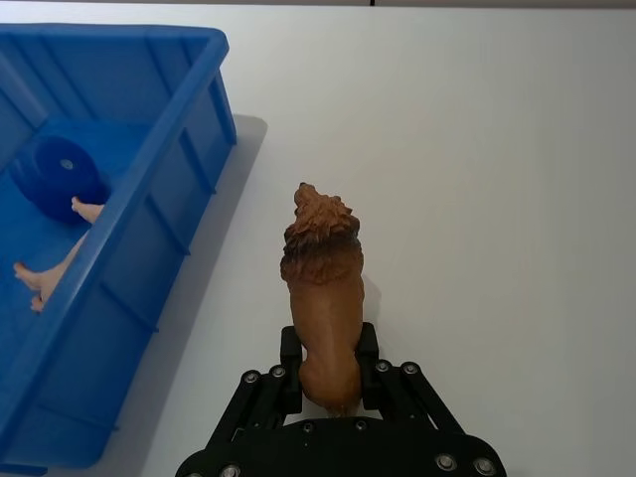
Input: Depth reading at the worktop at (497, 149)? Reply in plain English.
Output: 261 mm from the camera.
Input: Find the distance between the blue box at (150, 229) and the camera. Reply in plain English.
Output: It's 184 mm away.
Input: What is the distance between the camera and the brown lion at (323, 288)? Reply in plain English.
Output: The depth is 161 mm.
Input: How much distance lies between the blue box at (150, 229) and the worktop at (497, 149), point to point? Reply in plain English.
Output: About 221 mm, straight-line.
